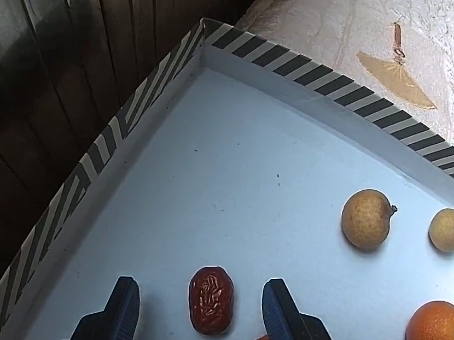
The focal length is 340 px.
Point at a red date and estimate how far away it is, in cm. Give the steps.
Position in the image: (210, 288)
Endpoints: (188, 300), (232, 300)
Apparent span = 232 - 188 = 44 px
Real span ≈ 1.8 cm
Distance from the camera = focal length × real span / apparent span = 340 × 1.8 / 44 = 13.9 cm
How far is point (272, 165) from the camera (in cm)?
17.2
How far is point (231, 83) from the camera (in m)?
0.189
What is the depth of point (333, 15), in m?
0.235
